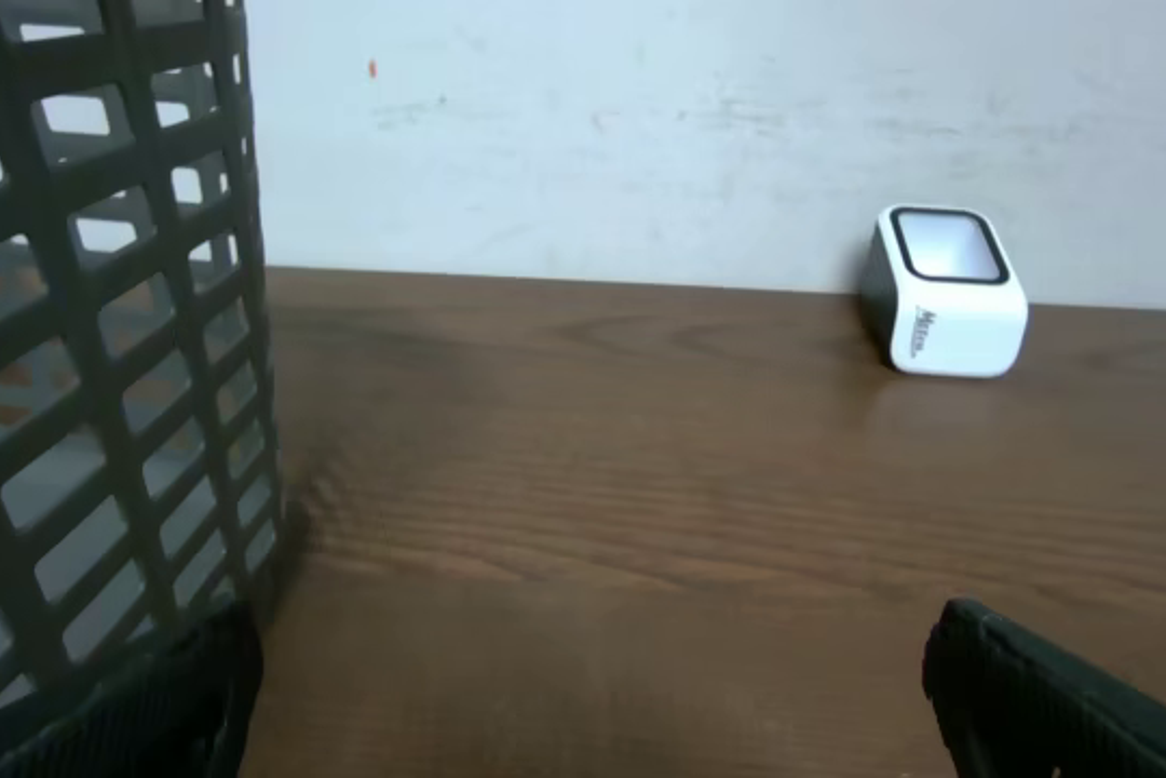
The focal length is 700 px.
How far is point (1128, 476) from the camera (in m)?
0.39
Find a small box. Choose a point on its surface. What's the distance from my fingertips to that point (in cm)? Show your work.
Where the fingertips would meet: pixel (584, 639), depth: about 9.5 cm
Small box: pixel (942, 294), depth: about 45.2 cm
Ahead = object depth - fingertip depth = 45.2 - 9.5 = 35.7 cm
Right of the fingertips: about 22.8 cm
Down from the fingertips: about -9.6 cm
Straight-line distance = sqrt(ahead^2 + right^2 + down^2) = sqrt(35.7^2 + 22.8^2 + (-9.6)^2) = 43.4 cm
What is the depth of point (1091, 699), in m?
0.07
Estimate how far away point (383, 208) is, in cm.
56.6
